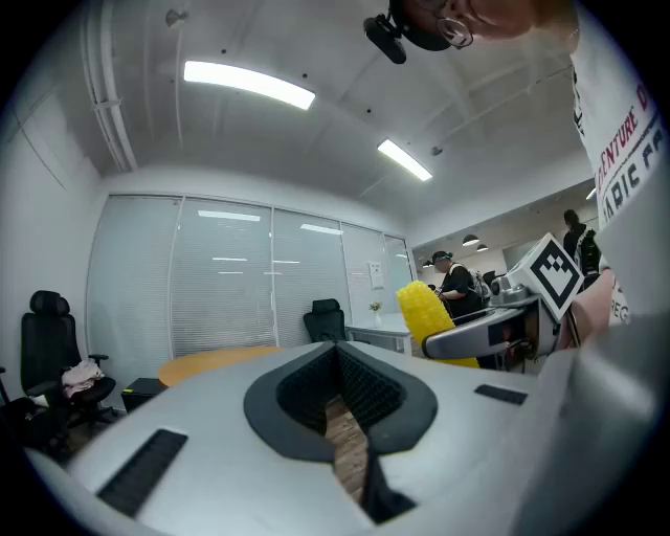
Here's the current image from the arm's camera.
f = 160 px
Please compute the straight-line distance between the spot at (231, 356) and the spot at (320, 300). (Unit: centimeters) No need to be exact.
around 104cm

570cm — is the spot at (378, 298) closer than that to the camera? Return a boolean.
true

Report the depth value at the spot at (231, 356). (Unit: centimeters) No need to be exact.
around 104cm

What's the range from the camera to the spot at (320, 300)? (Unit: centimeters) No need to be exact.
around 177cm

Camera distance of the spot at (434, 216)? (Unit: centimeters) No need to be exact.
around 304cm

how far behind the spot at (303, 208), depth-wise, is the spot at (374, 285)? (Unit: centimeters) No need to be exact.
around 40cm

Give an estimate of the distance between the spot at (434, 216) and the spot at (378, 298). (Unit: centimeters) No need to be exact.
around 227cm

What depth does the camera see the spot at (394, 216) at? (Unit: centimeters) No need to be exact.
around 343cm

